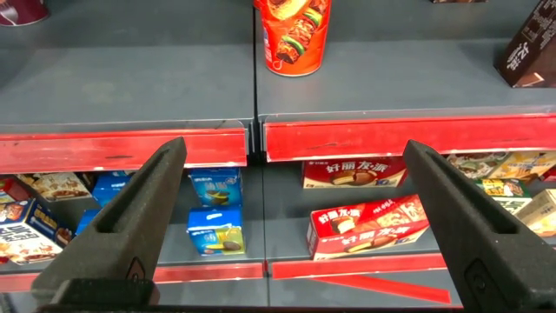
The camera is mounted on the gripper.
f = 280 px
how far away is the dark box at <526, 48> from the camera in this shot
32.1 centimeters
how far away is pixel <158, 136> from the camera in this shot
28.7 centimeters
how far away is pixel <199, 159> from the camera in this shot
31.4 centimeters
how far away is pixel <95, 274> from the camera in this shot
6.7 centimeters
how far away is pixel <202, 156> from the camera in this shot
31.2 centimeters
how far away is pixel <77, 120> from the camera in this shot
29.0 centimeters
